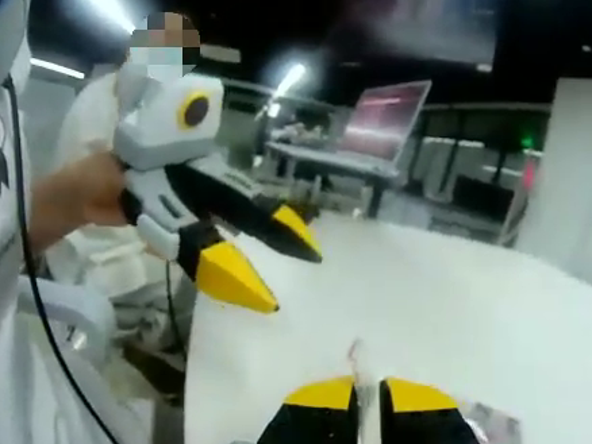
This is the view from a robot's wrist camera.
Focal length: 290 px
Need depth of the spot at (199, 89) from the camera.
6.9 in

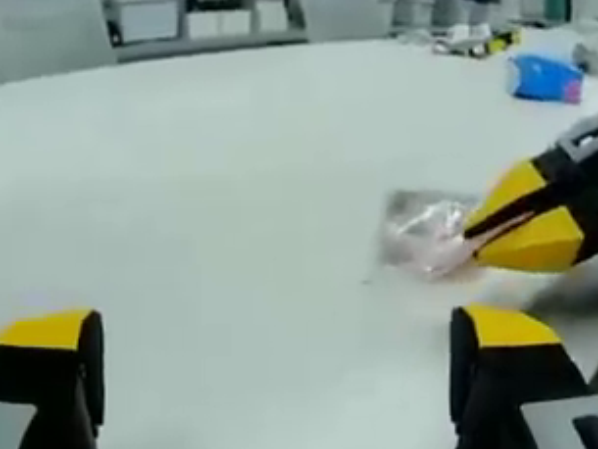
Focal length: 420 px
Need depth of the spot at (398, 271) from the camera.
9.8 in

